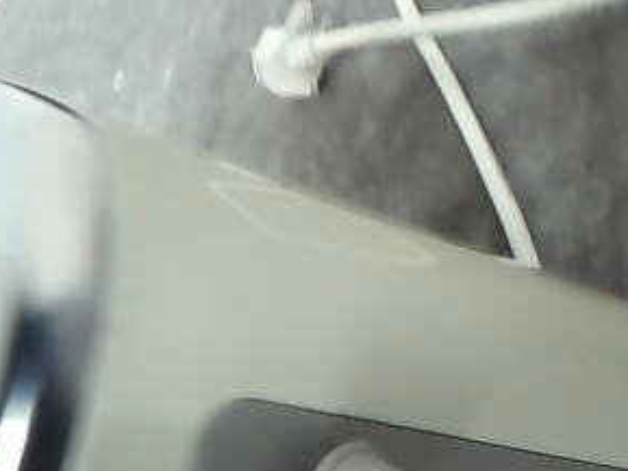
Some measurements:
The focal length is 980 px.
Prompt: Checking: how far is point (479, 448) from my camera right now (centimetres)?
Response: 17.0 cm

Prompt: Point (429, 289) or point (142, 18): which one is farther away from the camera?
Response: Point (142, 18)

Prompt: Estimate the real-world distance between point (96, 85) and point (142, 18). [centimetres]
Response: 7.0 cm

